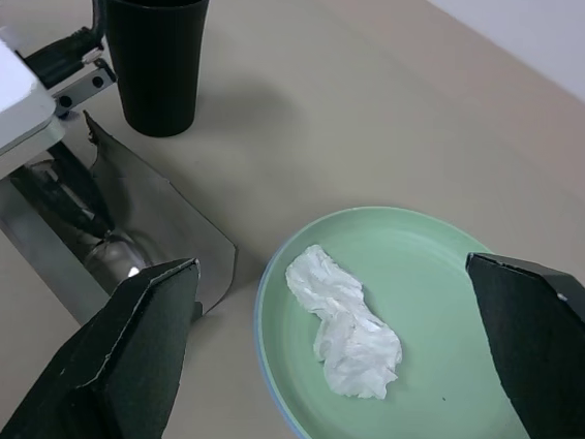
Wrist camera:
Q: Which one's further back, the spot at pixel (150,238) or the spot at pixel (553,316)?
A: spot at pixel (150,238)
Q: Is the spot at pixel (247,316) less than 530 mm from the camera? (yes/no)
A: Yes
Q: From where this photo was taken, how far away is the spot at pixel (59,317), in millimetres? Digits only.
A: 229
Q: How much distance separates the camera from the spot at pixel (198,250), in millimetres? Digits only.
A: 255
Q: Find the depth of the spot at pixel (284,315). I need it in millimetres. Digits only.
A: 252
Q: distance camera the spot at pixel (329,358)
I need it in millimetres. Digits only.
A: 236
